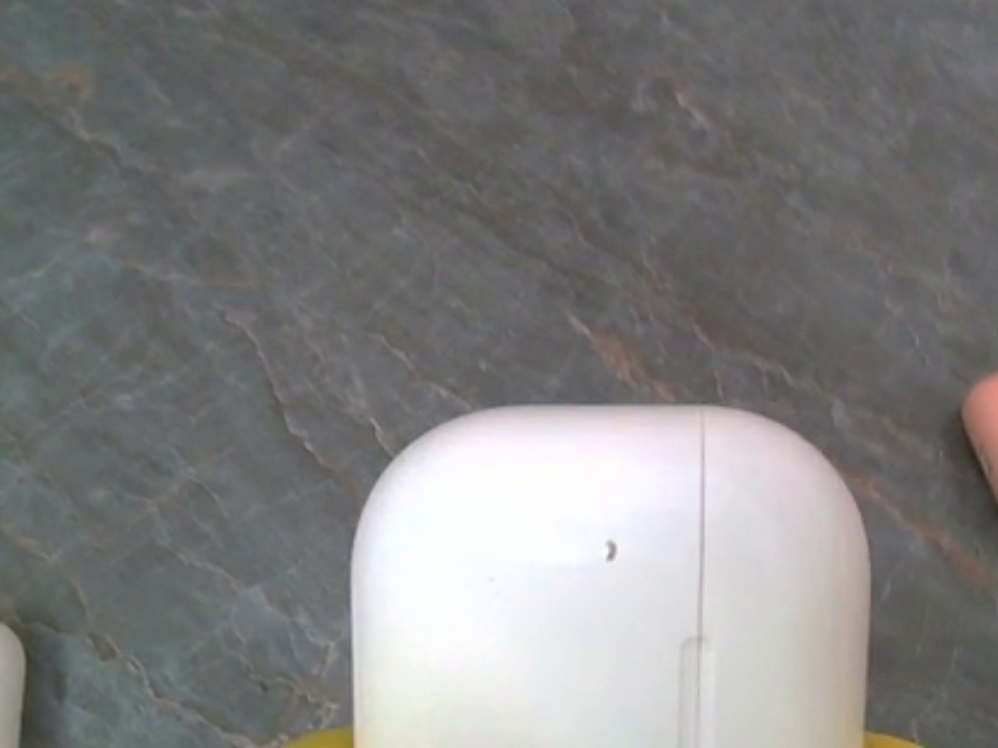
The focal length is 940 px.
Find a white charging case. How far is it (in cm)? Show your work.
Location: (614, 597)
Edges: (357, 711), (862, 711)
Apparent size = 862 - 357 = 505 px
Physical size ~ 4.1 cm
Depth = focal length * physical size / apparent size = 940 * 4.1 / 505 = 7.6 cm
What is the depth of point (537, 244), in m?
0.35
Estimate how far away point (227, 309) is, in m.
0.32
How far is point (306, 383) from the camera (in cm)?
31.1
